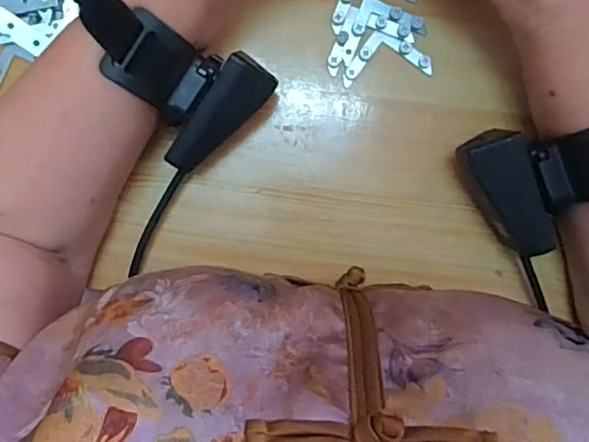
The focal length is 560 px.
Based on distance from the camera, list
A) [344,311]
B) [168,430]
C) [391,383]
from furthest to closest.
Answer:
1. [344,311]
2. [391,383]
3. [168,430]

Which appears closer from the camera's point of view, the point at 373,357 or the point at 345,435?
the point at 345,435

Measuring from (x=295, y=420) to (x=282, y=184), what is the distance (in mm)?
169

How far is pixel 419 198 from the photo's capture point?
0.336m

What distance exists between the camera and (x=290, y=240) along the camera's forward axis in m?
0.337

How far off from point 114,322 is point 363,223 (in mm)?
173

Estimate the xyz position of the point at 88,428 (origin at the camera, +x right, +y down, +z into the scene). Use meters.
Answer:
(-0.063, 0.064, 0.171)

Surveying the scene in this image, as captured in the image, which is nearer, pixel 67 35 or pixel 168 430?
pixel 168 430

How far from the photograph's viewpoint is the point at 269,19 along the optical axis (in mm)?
326

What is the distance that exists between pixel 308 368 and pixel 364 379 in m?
0.022

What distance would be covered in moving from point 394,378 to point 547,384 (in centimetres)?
5.5

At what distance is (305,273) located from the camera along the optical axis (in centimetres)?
33.7

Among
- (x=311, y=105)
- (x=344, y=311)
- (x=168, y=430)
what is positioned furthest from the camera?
(x=311, y=105)

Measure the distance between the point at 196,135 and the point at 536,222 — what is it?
0.620 ft

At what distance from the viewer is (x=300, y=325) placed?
9.11 inches

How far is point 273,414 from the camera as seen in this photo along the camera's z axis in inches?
7.69

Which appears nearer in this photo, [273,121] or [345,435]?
[345,435]

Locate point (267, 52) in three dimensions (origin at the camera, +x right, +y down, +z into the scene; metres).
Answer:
(-0.016, -0.100, 0.328)

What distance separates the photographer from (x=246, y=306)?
0.735 feet

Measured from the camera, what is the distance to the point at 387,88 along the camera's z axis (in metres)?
0.333

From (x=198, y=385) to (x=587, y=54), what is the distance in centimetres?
22.8

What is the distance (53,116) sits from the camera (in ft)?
0.834

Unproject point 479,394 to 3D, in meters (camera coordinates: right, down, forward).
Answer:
(0.067, 0.062, 0.204)
